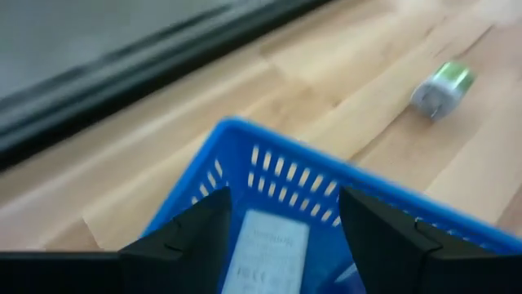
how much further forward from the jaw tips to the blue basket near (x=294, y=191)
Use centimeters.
3.2
